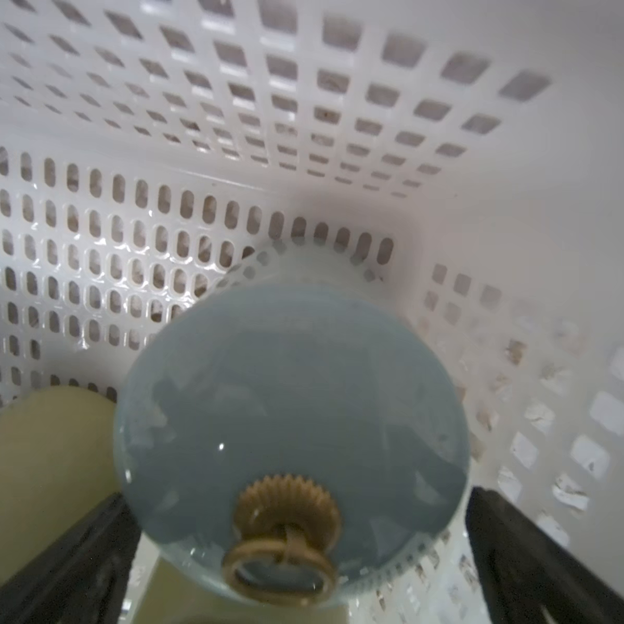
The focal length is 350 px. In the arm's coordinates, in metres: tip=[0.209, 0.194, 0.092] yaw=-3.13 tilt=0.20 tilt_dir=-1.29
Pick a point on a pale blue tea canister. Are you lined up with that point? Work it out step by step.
Pale blue tea canister: at (293, 436)
Going straight down, the gripper lands at: (307, 510)
Offset right in the picture ≈ -0.002 m
Offset up in the picture ≈ 0.034 m
Picture right, in the arm's axes = (cos(yaw), sin(yaw)) = (cos(-3.13), sin(-3.13)) = (-1.000, -0.012)
Picture up, in the arm's axes = (-sin(yaw), cos(yaw)) = (0.012, -1.000)
Move = offset right · picture right + offset up · picture up = -0.002 · (-1.000, -0.012) + 0.034 · (0.012, -1.000) = (0.002, -0.034) m
New position = tip + move = (0.209, 0.194) + (0.002, -0.034) = (0.211, 0.160) m
Distance to move = √(0.002² + (-0.034)²) = 0.034 m
Lined up (within 0.02 m)? 0.034 ≥ 0.02, so no
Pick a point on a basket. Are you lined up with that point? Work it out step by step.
Basket: at (130, 146)
Going straight down, the gripper lands at: (307, 510)
Offset right in the picture ≈ -0.072 m
Offset up in the picture ≈ 0.094 m
Picture right, in the arm's axes = (cos(yaw), sin(yaw)) = (cos(-3.13), sin(-3.13)) = (-1.000, -0.012)
Picture up, in the arm's axes = (-sin(yaw), cos(yaw)) = (0.012, -1.000)
Move = offset right · picture right + offset up · picture up = -0.072 · (-1.000, -0.012) + 0.094 · (0.012, -1.000) = (0.073, -0.093) m
New position = tip + move = (0.209, 0.194) + (0.073, -0.093) = (0.282, 0.101) m
Distance to move = √(0.073² + (-0.093)²) = 0.118 m
Lined up (within 0.02 m)? 0.118 ≥ 0.02, so no
